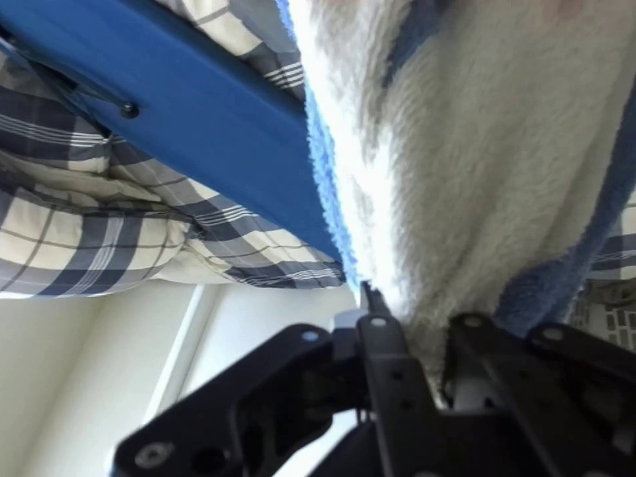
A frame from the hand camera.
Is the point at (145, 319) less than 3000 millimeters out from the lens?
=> Yes
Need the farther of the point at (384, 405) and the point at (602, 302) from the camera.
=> The point at (602, 302)
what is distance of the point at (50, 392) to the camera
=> ~1826 millimeters
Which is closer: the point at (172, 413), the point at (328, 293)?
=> The point at (172, 413)
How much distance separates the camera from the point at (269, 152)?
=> ~1045 millimeters
